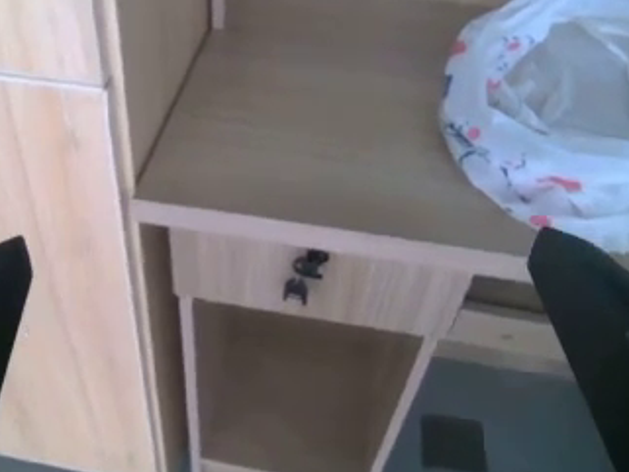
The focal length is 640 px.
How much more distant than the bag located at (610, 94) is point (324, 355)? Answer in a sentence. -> My estimate is 0.380 m.
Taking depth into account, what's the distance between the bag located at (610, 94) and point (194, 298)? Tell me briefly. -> Somewhere around 0.496 m.
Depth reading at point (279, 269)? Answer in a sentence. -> I'd estimate 0.627 m.
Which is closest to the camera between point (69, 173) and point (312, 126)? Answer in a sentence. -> Pretty sure it's point (69, 173).
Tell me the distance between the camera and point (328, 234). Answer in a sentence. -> Point (328, 234) sits about 0.583 m away.
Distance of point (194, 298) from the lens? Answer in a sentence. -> Its depth is about 0.681 m.
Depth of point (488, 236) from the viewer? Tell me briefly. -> Depth: 0.599 m.
